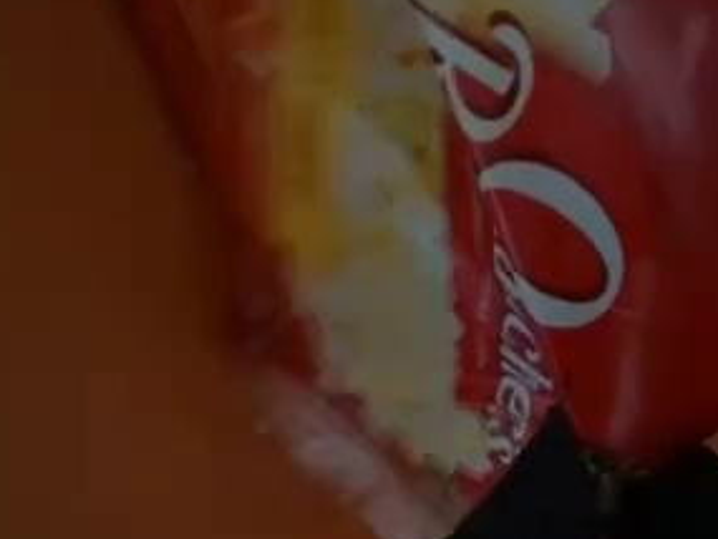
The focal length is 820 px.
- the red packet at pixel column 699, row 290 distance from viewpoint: 0.08 metres.
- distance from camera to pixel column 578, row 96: 0.08 metres.
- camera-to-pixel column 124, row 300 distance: 0.16 metres.
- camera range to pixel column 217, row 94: 0.16 metres.
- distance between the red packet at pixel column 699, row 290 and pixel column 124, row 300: 0.11 metres.
